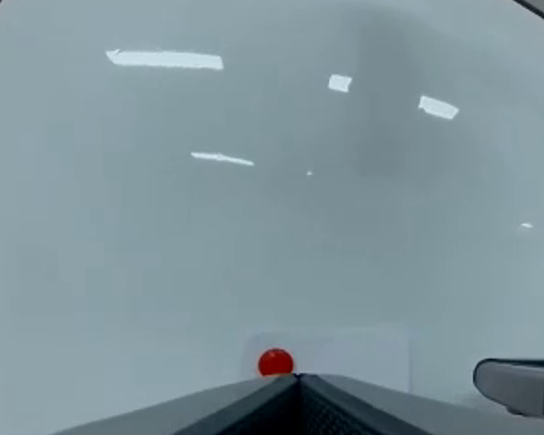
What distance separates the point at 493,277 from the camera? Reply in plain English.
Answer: From where the picture was taken, the point at 493,277 is about 221 millimeters away.
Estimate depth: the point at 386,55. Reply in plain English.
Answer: The point at 386,55 sits 263 millimeters from the camera.
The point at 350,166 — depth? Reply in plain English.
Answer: Relative to the camera, the point at 350,166 sits at a depth of 243 millimeters.
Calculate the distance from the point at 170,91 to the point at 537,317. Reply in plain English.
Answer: distance from the point at 170,91 to the point at 537,317 is roughly 463 millimeters
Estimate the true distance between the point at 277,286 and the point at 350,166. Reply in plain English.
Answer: The real-world distance between the point at 277,286 and the point at 350,166 is approximately 126 millimeters.
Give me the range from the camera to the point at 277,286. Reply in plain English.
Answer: Seen from the camera, the point at 277,286 lies at a depth of 228 millimeters.
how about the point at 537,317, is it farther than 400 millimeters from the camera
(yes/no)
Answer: no
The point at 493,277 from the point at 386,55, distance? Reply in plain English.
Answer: In the real scene, the point at 493,277 and the point at 386,55 are separated by 264 millimeters, point to point.
